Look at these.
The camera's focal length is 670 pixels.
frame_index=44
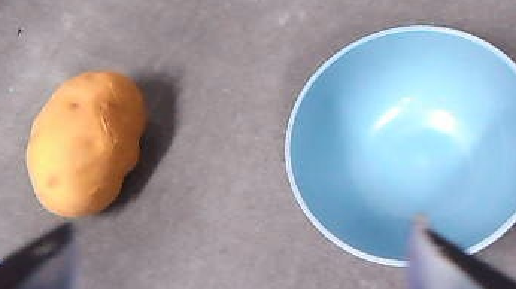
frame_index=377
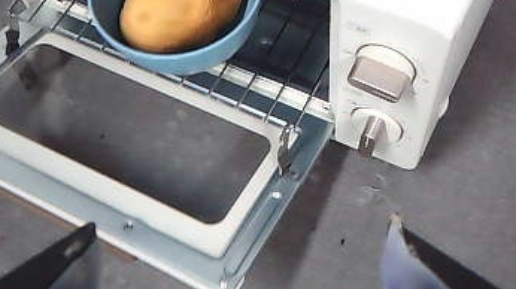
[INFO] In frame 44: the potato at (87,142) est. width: 67mm
